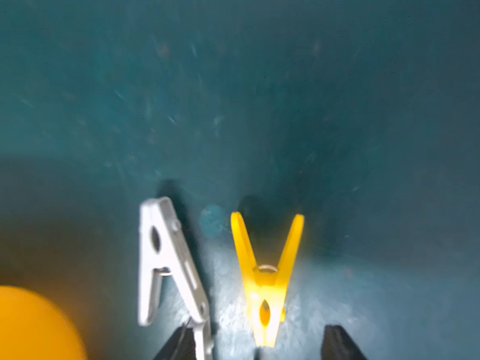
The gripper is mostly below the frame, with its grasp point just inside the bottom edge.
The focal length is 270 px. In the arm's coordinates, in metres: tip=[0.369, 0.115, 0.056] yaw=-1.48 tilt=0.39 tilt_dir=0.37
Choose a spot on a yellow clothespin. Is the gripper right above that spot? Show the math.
Yellow clothespin: at (264, 279)
Where the gripper would land: (263, 312)
Offset right in the image ≈ 0.001 m
Offset up in the image ≈ 0.013 m
Image right, in the arm's axes = (cos(yaw), sin(yaw)) = (cos(-1.48), sin(-1.48)) = (0.091, -0.996)
Image up, in the arm's axes = (-sin(yaw), cos(yaw)) = (0.996, 0.091)
Move = offset right × image right + offset up × image up = 0.001 × (0.091, -0.996) + 0.013 × (0.996, 0.091) = (0.013, 0.000) m
Target = tip + move = (0.369, 0.115) + (0.013, 0.000) = (0.382, 0.115) m
Distance to move = √(0.013² + 0.000²) = 0.013 m
Lined up (within 0.02 m)? 0.013 < 0.02, so yes
